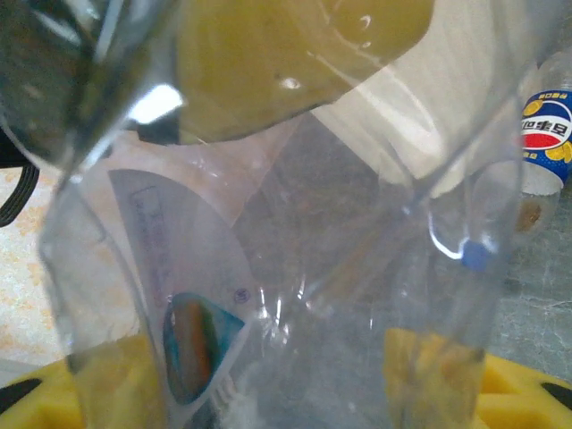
Prompt: I want the one farther from the camera, the spot at <6, 297> or the spot at <549, 102>.
Response: the spot at <6, 297>

Prompt: I want the one farther from the camera, the spot at <508, 233> or the spot at <5, 257>.
Response: the spot at <5, 257>

Prompt: I want the one farther from the camera, the spot at <556, 137> or the spot at <528, 398>.
Response: the spot at <556, 137>

Prompt: Estimate the real-world distance between the spot at <6, 297> and the spot at <5, 257>.
Response: 71mm

Prompt: Need depth of the spot at <525, 274> from the camera.
Response: 308mm

Prompt: Can you estimate how far the spot at <525, 274> is from the spot at <549, 102>?
Response: 156mm

